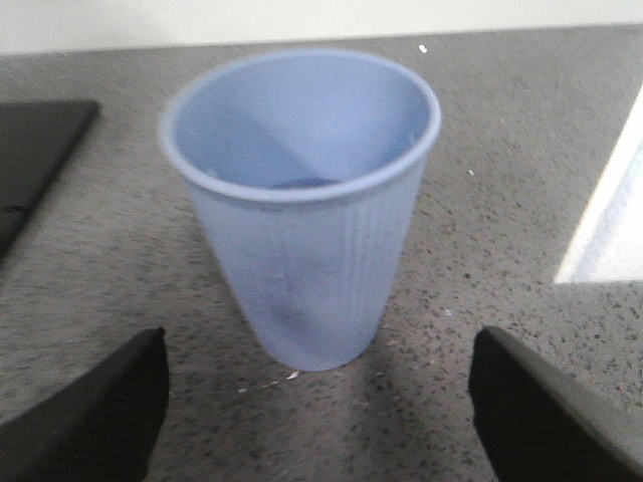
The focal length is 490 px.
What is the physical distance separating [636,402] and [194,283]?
19.3cm

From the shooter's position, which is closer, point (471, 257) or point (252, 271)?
point (252, 271)

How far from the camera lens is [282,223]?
12.7 cm

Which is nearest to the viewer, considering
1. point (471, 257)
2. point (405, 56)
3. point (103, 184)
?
point (471, 257)

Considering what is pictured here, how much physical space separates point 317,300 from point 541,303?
121mm

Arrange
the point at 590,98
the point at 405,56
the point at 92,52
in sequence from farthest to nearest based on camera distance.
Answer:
the point at 92,52, the point at 405,56, the point at 590,98

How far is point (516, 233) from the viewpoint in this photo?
257 mm

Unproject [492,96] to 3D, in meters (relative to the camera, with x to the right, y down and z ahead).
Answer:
(0.124, -0.095, 0.355)

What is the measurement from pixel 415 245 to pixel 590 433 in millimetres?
183

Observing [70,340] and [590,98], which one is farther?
[590,98]

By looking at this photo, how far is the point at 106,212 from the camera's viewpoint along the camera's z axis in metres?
0.282

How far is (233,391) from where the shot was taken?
19.9 centimetres

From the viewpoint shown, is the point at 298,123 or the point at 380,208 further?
the point at 298,123

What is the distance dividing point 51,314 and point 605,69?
403mm

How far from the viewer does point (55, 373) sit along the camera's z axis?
0.208 m

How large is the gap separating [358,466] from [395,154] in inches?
4.37

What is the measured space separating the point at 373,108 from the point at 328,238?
0.213 ft

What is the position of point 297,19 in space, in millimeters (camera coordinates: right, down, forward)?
(-18, -178, 423)

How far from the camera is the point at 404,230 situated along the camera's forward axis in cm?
15.8

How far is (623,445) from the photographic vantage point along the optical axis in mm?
68

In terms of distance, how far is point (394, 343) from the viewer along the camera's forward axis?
21.3cm

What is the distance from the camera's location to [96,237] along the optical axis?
267 mm

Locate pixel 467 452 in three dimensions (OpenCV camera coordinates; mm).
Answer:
(54, 80, 179)
